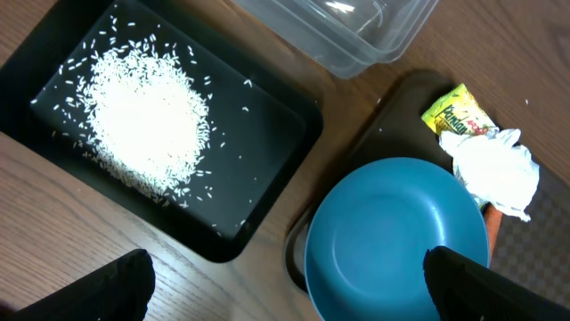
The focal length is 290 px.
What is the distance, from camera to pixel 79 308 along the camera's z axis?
0.214 ft

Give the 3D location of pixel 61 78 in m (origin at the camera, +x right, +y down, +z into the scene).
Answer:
(-0.233, -0.085, 0.295)

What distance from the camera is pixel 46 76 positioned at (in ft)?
0.953

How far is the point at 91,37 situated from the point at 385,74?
1.081 feet

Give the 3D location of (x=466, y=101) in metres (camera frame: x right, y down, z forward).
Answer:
(0.202, -0.068, 0.324)

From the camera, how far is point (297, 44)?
0.328 metres

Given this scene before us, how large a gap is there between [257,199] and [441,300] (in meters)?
0.247

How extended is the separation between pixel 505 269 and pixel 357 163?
0.237 m

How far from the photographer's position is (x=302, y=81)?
33.5 cm

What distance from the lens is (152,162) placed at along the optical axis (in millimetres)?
306

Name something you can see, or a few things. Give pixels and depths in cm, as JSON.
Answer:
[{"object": "rice", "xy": [142, 116], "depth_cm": 30.5}]

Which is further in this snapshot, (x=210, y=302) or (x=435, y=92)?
(x=435, y=92)

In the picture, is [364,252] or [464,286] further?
[364,252]

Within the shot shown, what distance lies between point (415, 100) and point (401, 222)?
148 mm

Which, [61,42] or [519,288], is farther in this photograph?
[61,42]

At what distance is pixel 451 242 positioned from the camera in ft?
1.092

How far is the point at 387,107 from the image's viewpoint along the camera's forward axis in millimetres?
344

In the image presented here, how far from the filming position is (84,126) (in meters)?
0.297
